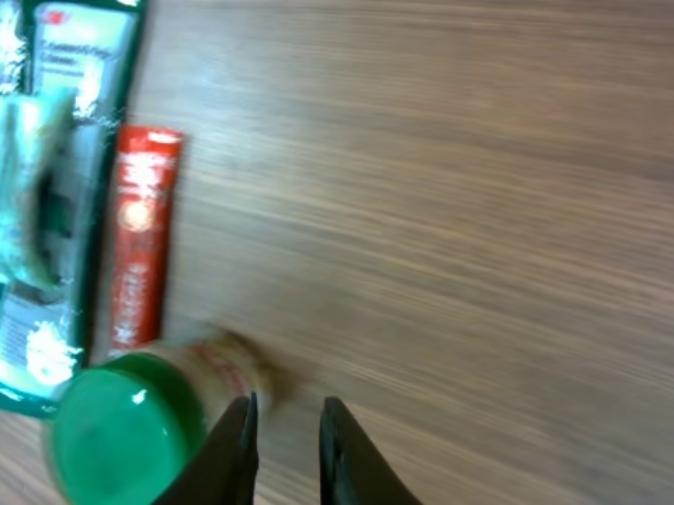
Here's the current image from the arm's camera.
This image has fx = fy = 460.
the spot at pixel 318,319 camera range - 229 millimeters.
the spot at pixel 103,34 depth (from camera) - 243 millimeters.
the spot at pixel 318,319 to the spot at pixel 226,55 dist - 146 millimeters.
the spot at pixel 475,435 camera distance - 213 millimeters.
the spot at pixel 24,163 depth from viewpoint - 229 millimeters.
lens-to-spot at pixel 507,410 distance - 209 millimeters.
